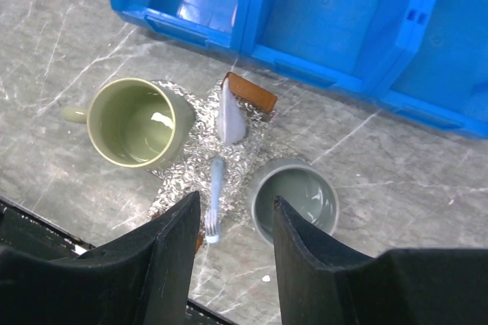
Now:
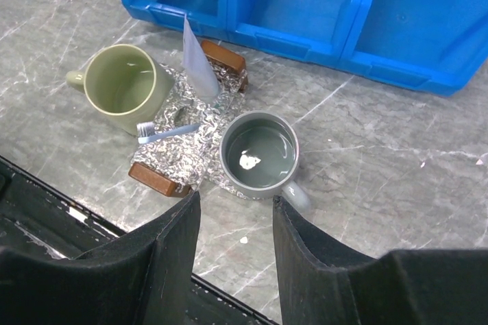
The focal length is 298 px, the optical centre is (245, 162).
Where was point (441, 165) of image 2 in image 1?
[470, 203]
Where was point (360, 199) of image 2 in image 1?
[385, 237]
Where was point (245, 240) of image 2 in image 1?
[268, 278]
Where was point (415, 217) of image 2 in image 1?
hidden
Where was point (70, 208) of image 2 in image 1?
[76, 246]
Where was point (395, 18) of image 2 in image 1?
[437, 36]
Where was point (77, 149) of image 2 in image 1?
[77, 181]
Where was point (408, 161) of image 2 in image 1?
[437, 198]
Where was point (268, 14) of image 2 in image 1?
[295, 24]
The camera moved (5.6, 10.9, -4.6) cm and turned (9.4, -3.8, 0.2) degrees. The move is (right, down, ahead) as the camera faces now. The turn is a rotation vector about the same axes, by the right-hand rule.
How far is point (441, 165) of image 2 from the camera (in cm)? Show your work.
Same point in image 1: (470, 203)
Lens distortion: small
With the camera's turn undone = (470, 203) rotated by (-9.4, 3.8, -0.2) degrees = (513, 257)
Shift in y = 257 - 165 = 92 px
Pixels from centre = 257 - 162 = 95 px
Depth = (focal length · move down - pixels from centre · move ahead) / shift = (298 · 10.9 - 95 · (-4.6)) / 92 = (3248.2 - (-437)) / 92 = 3685.2 / 92 = 40.1 cm
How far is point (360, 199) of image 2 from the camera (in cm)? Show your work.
Same point in image 1: (385, 237)
Lens distortion: small
With the camera's turn undone = (385, 237) rotated by (-9.4, 3.8, -0.2) degrees = (420, 295)
Shift in y = 295 - 199 = 96 px
Pixels from centre = 295 - 162 = 133 px
Depth = (focal length · move down - pixels from centre · move ahead) / shift = (298 · 10.9 - 133 · (-4.6)) / 96 = (3248.2 - (-611.8)) / 96 = 3860 / 96 = 40.2 cm
